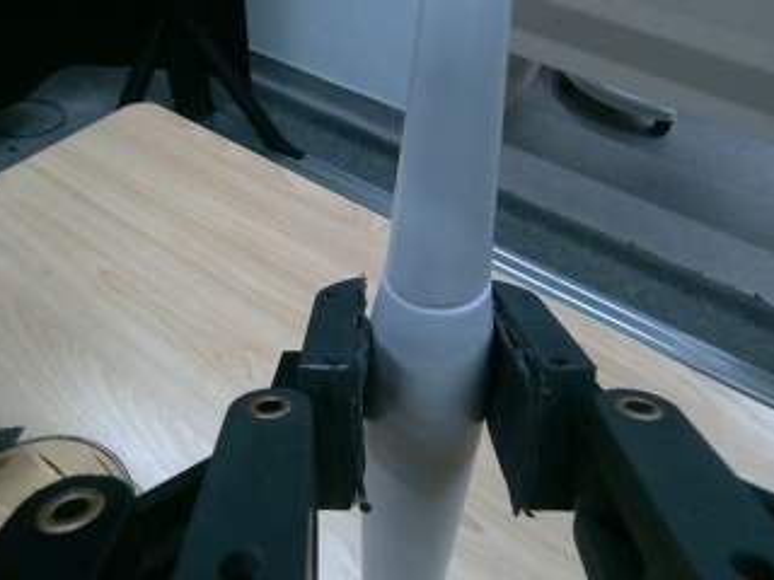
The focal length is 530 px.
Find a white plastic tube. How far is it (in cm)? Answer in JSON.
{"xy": [446, 228], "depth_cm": 7.8}
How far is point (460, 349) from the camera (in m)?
0.086
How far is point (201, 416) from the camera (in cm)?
33.2
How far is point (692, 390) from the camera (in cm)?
36.9
